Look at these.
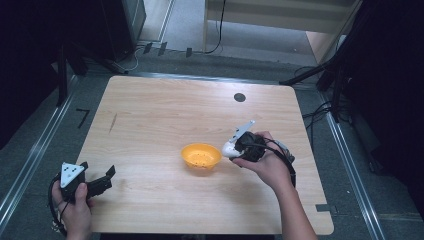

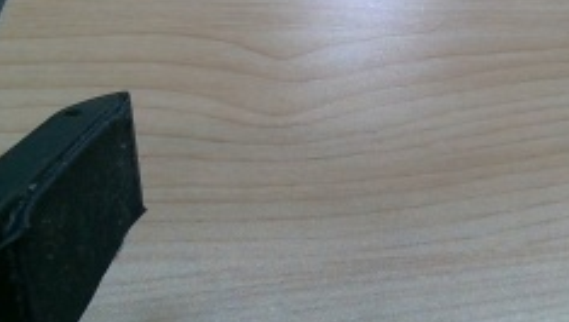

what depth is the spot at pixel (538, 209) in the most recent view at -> The distance between the lens and the spot at pixel (538, 209) in the most recent view is 14.8 cm.
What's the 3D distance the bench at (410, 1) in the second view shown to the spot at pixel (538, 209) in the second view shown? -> The actual distance between the bench at (410, 1) in the second view shown and the spot at pixel (538, 209) in the second view shown is close to 9.5 cm.
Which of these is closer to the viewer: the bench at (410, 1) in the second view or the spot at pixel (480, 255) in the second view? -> Between the spot at pixel (480, 255) in the second view and the bench at (410, 1) in the second view, the nearer to the camera turns out to be the spot at pixel (480, 255) in the second view.
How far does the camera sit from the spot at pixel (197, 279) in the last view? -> The distance from the camera to the spot at pixel (197, 279) in the last view is 13.2 cm.
